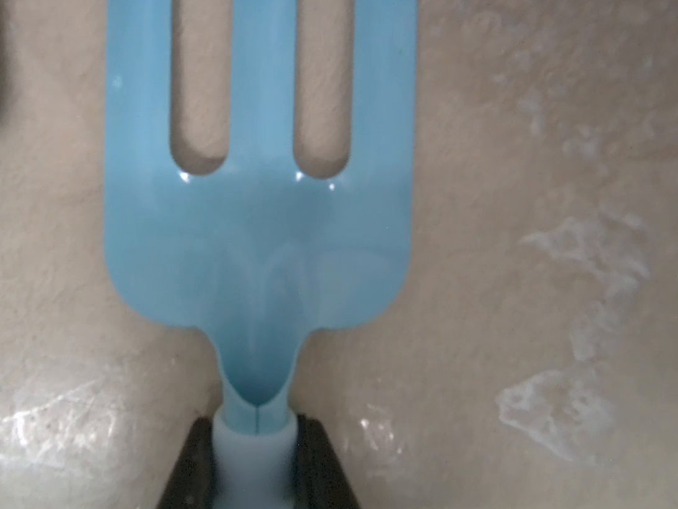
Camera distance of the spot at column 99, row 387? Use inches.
Approx. 3.6 in
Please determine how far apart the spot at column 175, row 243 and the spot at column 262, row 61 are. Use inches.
Approx. 1.6 in
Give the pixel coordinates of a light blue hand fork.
column 258, row 247
